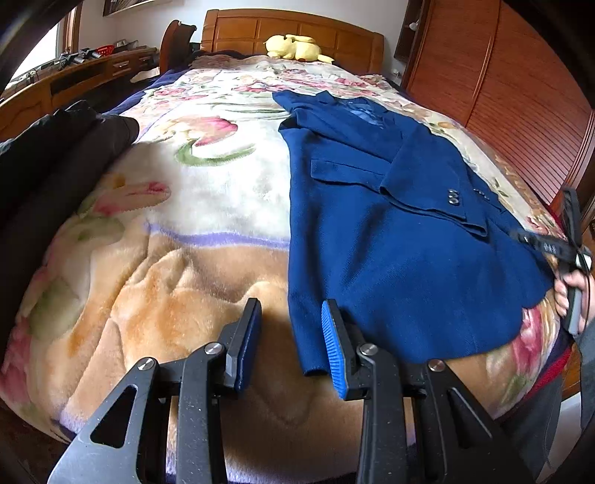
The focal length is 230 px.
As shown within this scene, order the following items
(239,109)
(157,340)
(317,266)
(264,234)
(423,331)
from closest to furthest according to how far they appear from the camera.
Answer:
1. (157,340)
2. (423,331)
3. (317,266)
4. (264,234)
5. (239,109)

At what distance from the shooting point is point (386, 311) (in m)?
0.120

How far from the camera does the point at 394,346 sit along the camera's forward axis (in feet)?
0.355

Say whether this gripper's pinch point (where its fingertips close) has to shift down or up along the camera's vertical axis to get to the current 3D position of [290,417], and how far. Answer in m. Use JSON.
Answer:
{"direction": "down", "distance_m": 0.036}

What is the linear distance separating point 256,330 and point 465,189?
318 millimetres

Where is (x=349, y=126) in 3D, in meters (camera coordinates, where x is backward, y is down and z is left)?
(-0.316, -0.195, -0.090)

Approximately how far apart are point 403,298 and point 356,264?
37mm

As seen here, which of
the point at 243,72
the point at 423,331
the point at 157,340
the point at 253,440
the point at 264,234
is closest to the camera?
the point at 253,440

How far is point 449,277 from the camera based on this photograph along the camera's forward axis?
138 millimetres

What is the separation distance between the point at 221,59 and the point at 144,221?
4.903ft

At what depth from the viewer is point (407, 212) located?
0.200 m

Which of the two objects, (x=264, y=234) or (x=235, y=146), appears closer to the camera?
(x=264, y=234)

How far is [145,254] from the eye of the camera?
12.8cm

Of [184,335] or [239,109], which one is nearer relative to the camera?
[184,335]

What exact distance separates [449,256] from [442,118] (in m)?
0.860

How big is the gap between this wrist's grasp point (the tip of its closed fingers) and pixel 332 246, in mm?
53

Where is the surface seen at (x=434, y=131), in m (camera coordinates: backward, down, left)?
(-0.611, -0.417, -0.495)

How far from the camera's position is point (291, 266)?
0.463ft

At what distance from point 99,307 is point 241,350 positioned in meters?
0.095

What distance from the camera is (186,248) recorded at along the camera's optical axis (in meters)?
0.146

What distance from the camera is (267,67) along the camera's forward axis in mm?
953

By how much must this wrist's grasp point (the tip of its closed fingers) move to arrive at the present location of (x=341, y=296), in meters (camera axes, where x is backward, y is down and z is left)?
(0.003, -0.009, -0.028)

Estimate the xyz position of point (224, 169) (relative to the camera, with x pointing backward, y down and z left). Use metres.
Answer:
(-0.231, -0.087, 0.073)

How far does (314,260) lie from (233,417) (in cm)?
10.2

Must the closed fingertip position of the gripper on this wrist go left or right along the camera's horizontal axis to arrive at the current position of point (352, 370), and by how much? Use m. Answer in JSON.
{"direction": "right", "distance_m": 0.021}

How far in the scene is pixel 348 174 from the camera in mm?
230

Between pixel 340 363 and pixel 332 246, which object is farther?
pixel 332 246
